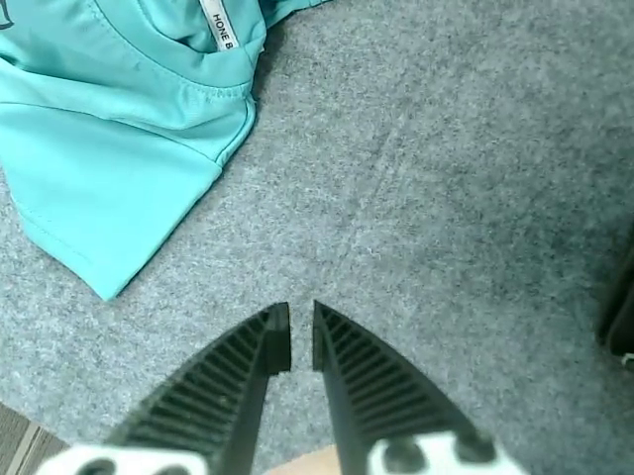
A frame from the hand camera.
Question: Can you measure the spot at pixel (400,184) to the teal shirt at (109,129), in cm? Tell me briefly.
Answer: Best guess: 16.3 centimetres.

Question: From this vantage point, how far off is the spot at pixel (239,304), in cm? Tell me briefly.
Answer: Around 25.1 centimetres.

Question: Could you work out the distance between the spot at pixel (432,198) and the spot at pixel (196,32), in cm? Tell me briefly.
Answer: Roughly 14.3 centimetres in a straight line.

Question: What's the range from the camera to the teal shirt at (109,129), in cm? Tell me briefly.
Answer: 24.8 centimetres, roughly.

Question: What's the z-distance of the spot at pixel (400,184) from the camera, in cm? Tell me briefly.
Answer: About 23.6 centimetres.

